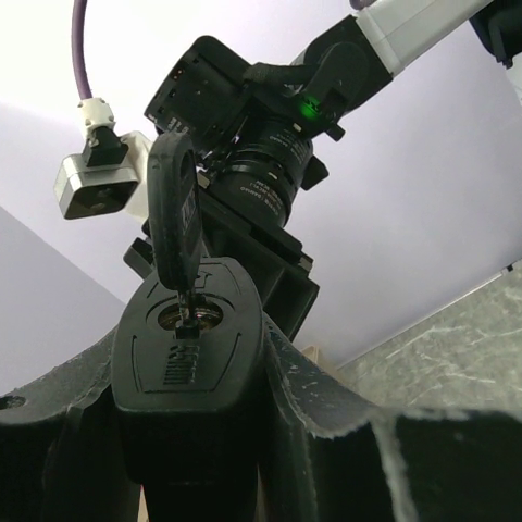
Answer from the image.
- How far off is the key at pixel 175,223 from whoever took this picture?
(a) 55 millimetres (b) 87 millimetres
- b
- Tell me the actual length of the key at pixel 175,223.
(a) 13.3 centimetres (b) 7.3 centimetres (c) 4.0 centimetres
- c
